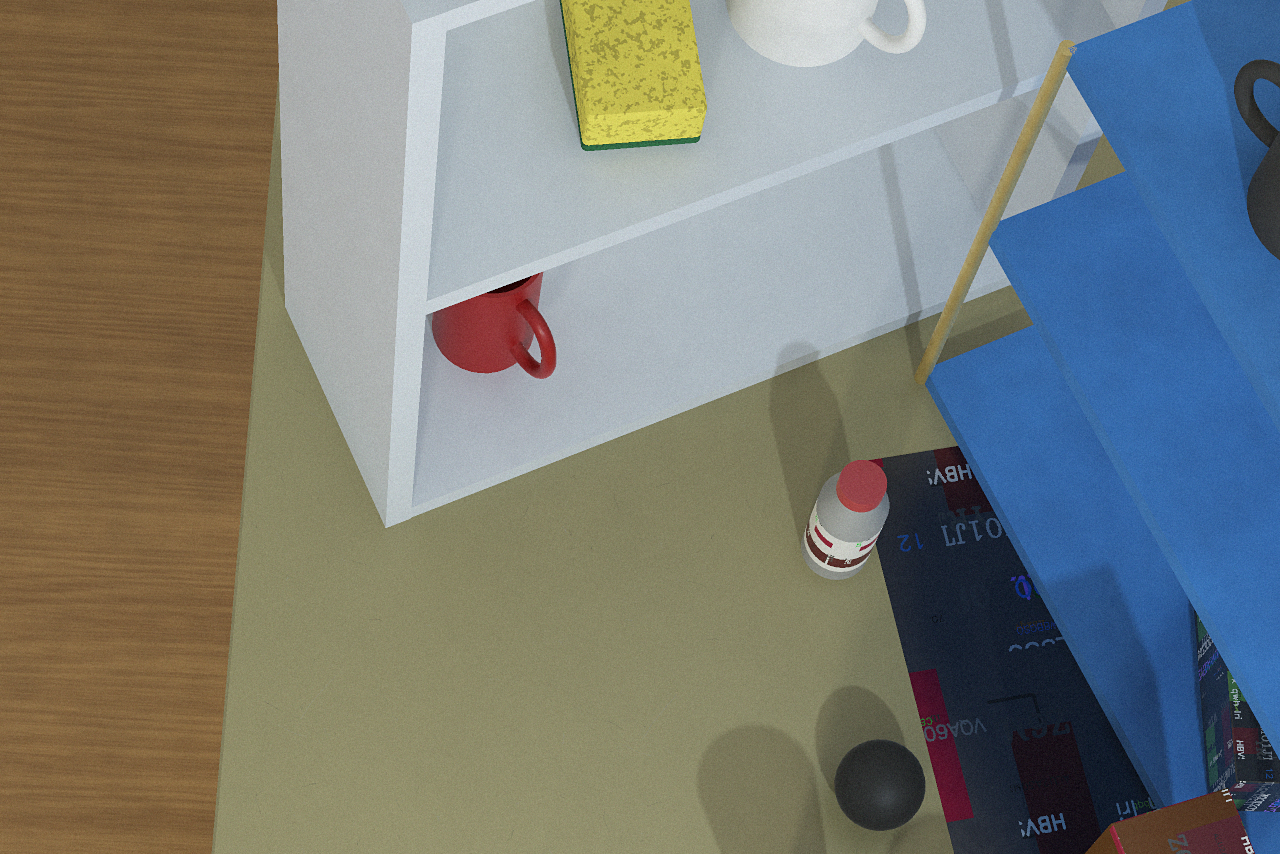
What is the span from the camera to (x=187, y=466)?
296.4 centimetres

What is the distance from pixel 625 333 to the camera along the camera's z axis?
200.1 cm

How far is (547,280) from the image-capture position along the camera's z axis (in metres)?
2.011

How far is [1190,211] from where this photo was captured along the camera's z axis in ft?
5.241

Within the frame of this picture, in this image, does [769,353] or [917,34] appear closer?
[917,34]

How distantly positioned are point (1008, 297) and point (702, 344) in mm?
219

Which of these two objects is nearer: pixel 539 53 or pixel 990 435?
pixel 539 53

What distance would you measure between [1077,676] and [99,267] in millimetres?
1400

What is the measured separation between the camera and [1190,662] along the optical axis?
1.950 m

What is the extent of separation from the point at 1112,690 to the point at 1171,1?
53.1 cm

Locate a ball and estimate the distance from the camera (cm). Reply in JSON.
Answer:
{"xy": [879, 785], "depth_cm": 185.5}

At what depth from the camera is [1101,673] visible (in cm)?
194.1

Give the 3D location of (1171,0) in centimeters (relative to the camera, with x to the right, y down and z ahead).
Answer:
(38.0, -30.5, 216.6)

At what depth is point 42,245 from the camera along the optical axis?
3.042 meters

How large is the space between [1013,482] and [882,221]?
0.204 m

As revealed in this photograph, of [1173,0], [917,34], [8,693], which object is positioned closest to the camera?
[917,34]

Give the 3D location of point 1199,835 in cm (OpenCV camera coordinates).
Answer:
(31.9, 23.3, 172.4)

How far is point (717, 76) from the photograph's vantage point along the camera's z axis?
1.732 metres
